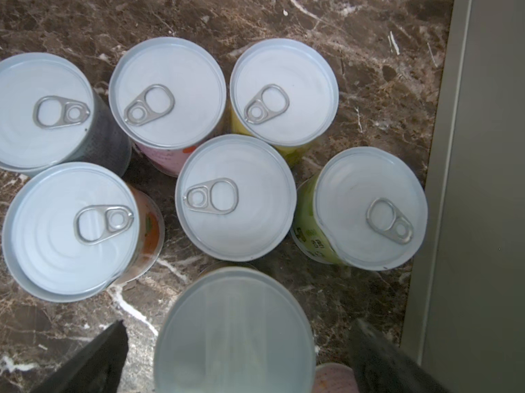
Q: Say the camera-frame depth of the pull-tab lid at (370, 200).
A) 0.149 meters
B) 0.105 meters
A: A
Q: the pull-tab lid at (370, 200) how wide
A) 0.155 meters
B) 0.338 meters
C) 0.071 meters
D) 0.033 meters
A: C
